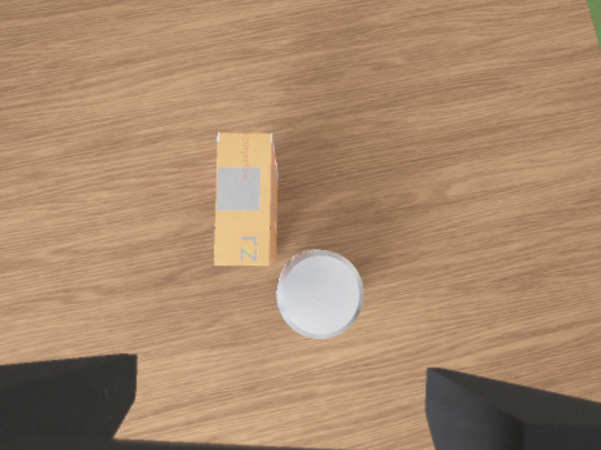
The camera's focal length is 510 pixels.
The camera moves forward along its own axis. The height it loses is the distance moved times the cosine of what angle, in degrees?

3

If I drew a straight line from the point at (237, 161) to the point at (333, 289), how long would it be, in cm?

12.7

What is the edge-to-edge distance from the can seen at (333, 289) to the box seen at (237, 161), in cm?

1.0

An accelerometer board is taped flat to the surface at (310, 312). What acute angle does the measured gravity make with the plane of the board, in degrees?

90

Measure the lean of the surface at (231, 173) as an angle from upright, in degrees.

90

